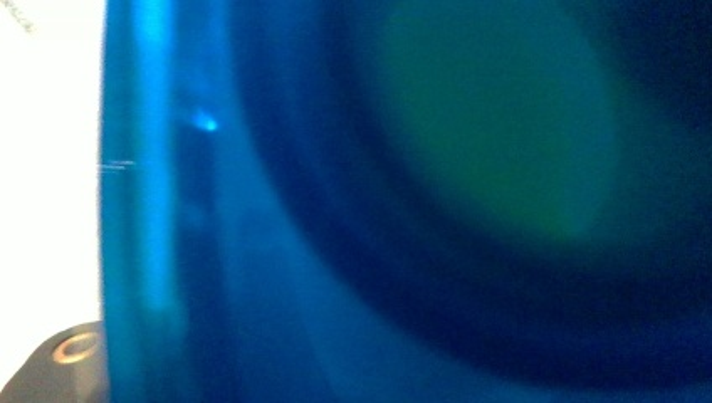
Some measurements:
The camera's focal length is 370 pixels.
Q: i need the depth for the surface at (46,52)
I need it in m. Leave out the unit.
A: 0.243
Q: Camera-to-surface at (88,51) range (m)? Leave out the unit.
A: 0.239
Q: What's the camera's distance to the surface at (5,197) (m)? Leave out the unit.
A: 0.225
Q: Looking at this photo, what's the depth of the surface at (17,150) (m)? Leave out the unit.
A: 0.231
